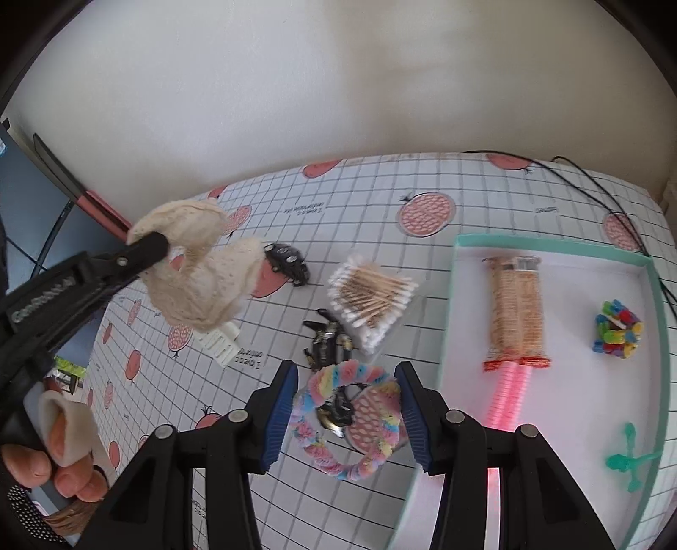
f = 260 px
1. is the camera less than 10 centimeters away from pixel (x=356, y=325)
Return a boolean.
False
2. Determine whether pixel (x=501, y=236) is located at a distance greater than 40 centimeters from the camera. Return a boolean.
False
3. Distance between pixel (x=412, y=180) and pixel (x=356, y=325) please
(Unit: centimetres) Roughly is fine. Just the number.
21
4. I'm trying to figure out how much farther back pixel (x=143, y=200) is than pixel (x=388, y=81). Any idea? (Unit: centimetres) Roughly is fine. Just the number.
55
5. Compute the norm of the vector from pixel (x=501, y=236) to pixel (x=143, y=200). (Unit: centimetres) Roughly is fine. Just the number.
125
6. Camera distance of pixel (x=412, y=180)? (Unit: centimetres) Roughly is fine. Just the number.
30
